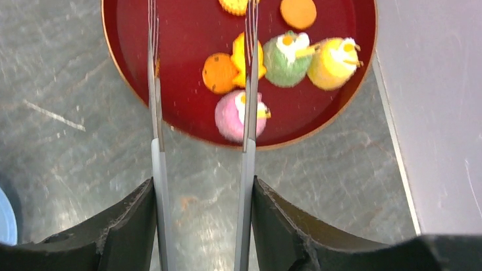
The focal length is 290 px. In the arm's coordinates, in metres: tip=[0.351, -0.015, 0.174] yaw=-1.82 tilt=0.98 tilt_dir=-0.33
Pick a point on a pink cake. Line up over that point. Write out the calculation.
Pink cake: pixel (226, 115)
Where the gripper would land: (189, 180)
Gap right in the picture ≈ 0.037 m
Gap up in the picture ≈ 0.067 m
Picture right, in the arm's axes = (cos(yaw), sin(yaw)) = (cos(-1.82), sin(-1.82)) = (-0.247, -0.969)
Picture up, in the arm's axes = (-sin(yaw), cos(yaw)) = (0.969, -0.247)
Move = gap right × picture right + gap up × picture up = 0.037 × (-0.247, -0.969) + 0.067 × (0.969, -0.247) = (0.056, -0.052) m
Target = tip + move = (0.351, -0.015) + (0.056, -0.052) = (0.407, -0.067) m
Distance to move = √(0.056² + (-0.052)²) = 0.076 m
Already lined up (within 0.02 m)? 0.076 ≥ 0.02, so no
